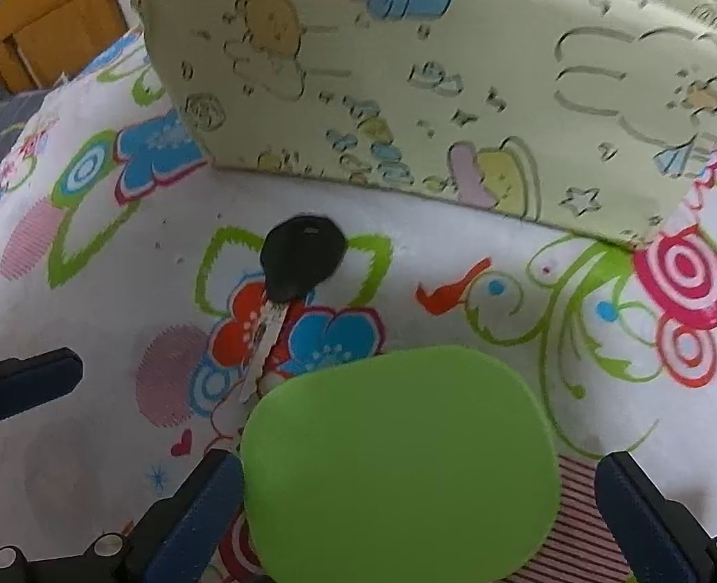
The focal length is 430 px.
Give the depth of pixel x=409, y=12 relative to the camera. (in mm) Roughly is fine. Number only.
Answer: 93
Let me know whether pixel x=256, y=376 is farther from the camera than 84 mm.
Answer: Yes.
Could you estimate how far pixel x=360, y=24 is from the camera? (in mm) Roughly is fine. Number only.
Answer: 100
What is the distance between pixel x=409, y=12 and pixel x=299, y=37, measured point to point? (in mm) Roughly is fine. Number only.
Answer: 34
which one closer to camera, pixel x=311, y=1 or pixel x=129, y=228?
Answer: pixel x=311, y=1
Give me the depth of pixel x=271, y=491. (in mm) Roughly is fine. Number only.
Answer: 110
